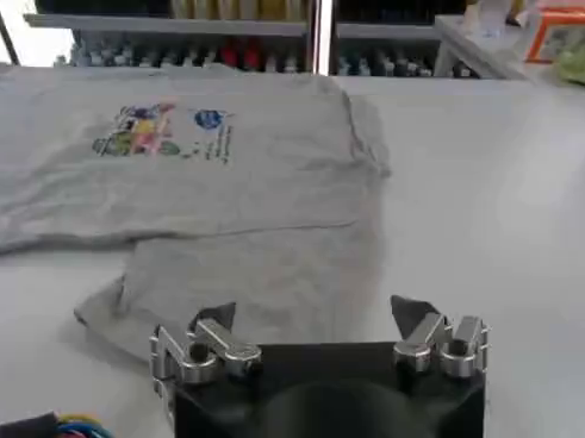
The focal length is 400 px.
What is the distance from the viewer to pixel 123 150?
436 mm

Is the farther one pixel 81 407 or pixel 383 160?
pixel 383 160

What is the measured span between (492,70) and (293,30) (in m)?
0.693

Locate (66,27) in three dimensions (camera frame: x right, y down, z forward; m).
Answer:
(-0.723, -0.610, 1.285)

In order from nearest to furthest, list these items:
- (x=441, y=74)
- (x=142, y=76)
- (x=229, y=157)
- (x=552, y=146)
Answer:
(x=229, y=157)
(x=552, y=146)
(x=142, y=76)
(x=441, y=74)

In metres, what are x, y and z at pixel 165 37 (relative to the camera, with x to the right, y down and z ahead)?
(-0.484, -0.689, 1.521)

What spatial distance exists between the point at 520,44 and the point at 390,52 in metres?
0.743

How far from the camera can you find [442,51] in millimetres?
1174

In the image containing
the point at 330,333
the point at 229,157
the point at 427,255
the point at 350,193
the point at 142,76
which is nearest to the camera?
the point at 330,333

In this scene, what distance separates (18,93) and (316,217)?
48.5cm

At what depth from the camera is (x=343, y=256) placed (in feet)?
1.018

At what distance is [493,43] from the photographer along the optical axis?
0.901 meters

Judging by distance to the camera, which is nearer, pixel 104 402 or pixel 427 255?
pixel 104 402

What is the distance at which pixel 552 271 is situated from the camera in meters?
0.302

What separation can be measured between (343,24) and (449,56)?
0.351 meters

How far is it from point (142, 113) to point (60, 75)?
0.700ft

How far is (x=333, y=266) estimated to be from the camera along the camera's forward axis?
301mm

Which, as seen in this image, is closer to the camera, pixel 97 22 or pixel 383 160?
pixel 383 160

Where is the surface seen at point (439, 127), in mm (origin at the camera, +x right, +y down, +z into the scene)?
(191, -118, 508)

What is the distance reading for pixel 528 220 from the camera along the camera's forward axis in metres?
0.354

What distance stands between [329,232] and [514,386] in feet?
0.560

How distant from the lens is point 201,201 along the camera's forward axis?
36.3 centimetres

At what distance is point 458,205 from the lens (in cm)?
37.2
